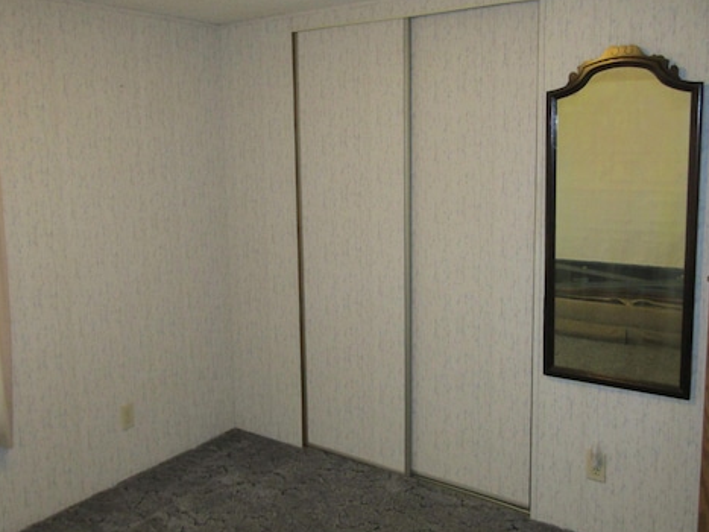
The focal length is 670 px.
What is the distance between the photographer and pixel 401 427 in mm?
3327

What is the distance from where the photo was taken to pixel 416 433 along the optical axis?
333 cm

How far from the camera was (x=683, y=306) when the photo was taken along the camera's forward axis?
8.21 ft

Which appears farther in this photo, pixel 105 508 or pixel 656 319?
pixel 105 508

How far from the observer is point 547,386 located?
112 inches

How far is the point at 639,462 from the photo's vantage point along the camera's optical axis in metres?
2.69

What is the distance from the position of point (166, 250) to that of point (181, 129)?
625mm

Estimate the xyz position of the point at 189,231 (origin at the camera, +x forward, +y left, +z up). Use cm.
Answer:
(353, 88, 18)

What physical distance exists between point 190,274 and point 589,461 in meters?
2.12

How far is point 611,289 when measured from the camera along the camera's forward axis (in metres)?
2.64

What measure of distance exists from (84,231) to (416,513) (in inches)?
76.5

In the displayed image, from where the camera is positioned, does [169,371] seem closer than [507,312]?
No

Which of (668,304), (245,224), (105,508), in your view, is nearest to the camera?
(668,304)

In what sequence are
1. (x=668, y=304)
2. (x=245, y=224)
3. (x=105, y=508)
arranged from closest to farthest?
1. (x=668, y=304)
2. (x=105, y=508)
3. (x=245, y=224)

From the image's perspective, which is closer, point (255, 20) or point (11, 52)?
point (11, 52)

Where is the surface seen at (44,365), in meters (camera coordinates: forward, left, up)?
(2.91, 1.35, -0.43)

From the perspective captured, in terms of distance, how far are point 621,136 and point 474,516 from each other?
171cm

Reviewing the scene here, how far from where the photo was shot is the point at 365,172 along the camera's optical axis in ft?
10.6

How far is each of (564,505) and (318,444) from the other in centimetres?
131

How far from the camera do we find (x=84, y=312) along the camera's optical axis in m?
3.04

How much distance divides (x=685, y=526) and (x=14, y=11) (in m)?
3.31

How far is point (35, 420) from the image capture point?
2.89 meters

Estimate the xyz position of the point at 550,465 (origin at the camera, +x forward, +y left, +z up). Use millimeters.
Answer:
(2886, -819, -834)
